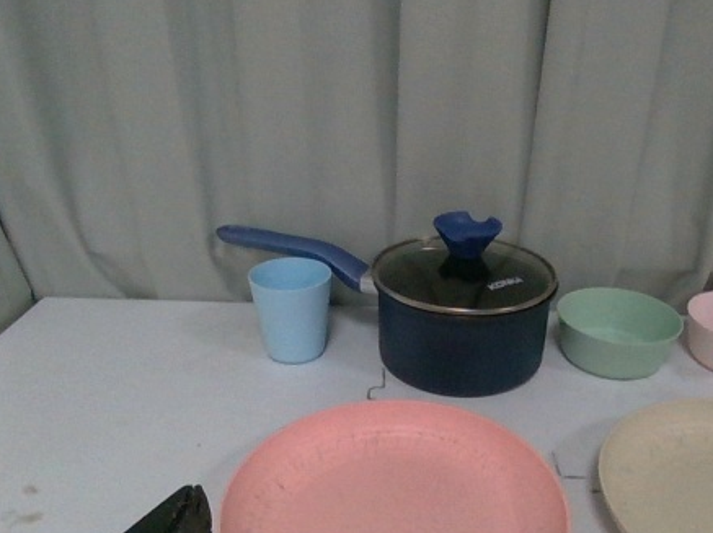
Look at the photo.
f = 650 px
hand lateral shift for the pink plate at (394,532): left 0.014 m
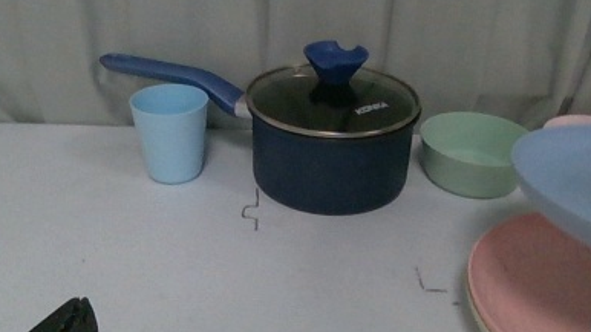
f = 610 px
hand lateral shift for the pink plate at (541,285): right 0.201 m
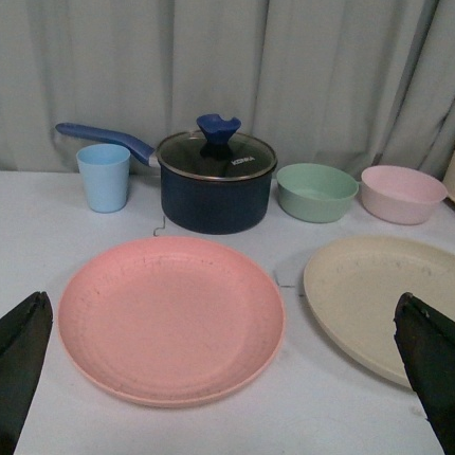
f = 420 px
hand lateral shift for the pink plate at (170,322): left 0.014 m
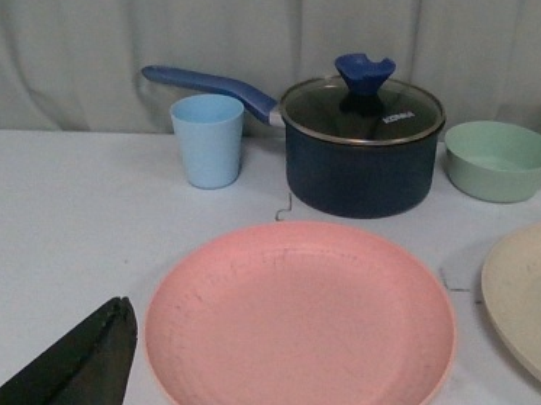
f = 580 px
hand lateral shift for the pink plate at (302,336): left 0.012 m
